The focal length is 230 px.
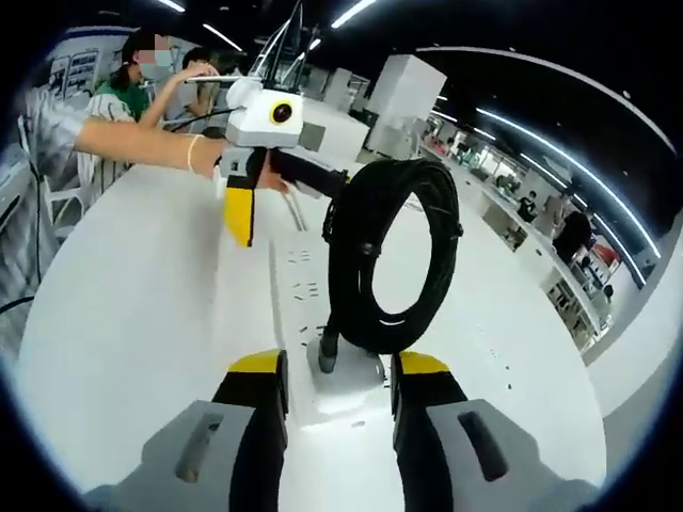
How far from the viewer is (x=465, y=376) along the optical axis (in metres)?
0.211

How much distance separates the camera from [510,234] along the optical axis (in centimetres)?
233.8

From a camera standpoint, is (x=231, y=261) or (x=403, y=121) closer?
(x=231, y=261)

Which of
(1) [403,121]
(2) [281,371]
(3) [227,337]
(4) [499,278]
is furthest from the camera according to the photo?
(1) [403,121]

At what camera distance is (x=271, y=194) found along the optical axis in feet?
1.191

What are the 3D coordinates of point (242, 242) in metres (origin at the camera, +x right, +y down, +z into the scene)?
(-0.063, -0.008, 0.138)

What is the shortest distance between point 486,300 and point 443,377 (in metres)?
0.355

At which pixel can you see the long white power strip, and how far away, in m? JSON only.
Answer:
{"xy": [301, 309], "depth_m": 0.184}

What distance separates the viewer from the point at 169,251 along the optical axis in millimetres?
202

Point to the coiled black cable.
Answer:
[384, 261]

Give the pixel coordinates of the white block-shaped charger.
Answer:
[347, 368]

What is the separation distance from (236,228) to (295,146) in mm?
156

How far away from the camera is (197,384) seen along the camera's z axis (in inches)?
4.95

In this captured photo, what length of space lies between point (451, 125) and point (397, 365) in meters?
5.523

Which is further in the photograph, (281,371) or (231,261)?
(231,261)

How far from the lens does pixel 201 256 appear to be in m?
0.216

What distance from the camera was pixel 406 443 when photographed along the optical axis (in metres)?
0.057

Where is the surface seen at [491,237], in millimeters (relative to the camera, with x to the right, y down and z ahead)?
(548, -65, 679)

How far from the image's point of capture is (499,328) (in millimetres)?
304

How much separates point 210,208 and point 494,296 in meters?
0.532
